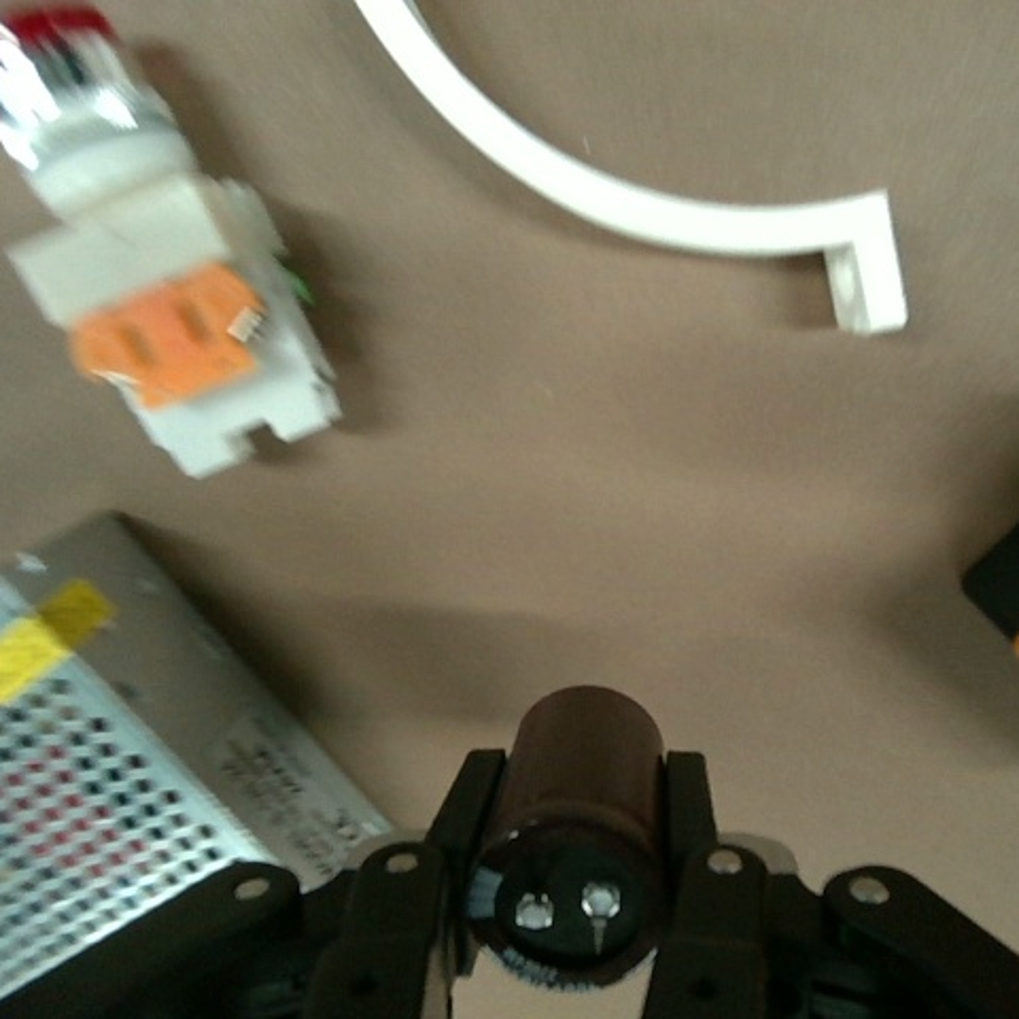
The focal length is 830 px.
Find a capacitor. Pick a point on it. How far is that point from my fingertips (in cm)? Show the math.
Where the fingertips would meet: pixel (583, 829), depth ≈ 16.4 cm
Capacitor: pixel (570, 879), depth ≈ 11.7 cm
Ahead = object depth − fingertip depth = 11.7 − 16.4 = -4.7 cm
Right of the fingertips ≈ 0.1 cm
Down from the fingertips ≈ -1.1 cm
Straight-line distance = √(ahead² + right² + down²) = √((-4.7)² + 0.1² + (-1.1)²) = 4.8 cm
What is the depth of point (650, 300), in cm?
17.5
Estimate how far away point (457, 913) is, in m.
0.12
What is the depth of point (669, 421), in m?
0.18
